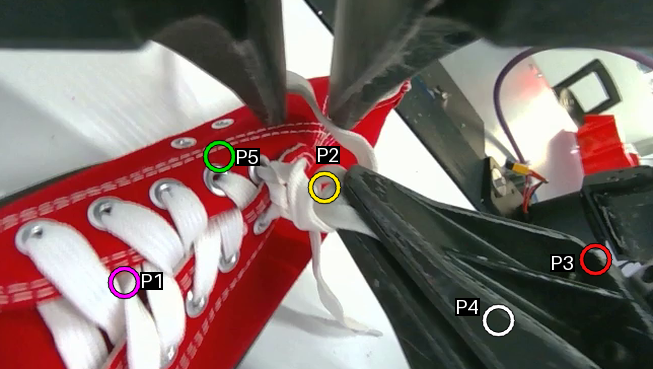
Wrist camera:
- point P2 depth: 0.136 m
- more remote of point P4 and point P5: Point P5
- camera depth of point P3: 0.138 m
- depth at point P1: 0.110 m
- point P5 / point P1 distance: 0.047 m
